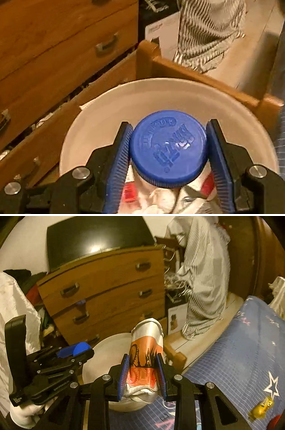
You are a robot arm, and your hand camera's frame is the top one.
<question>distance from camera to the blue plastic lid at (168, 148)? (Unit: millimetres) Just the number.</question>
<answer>98</answer>
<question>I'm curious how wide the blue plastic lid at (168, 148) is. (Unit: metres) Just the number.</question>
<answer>0.035</answer>
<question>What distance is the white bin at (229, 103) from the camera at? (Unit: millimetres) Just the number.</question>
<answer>298</answer>
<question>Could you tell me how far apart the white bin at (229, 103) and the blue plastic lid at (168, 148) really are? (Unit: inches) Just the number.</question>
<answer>8.5</answer>
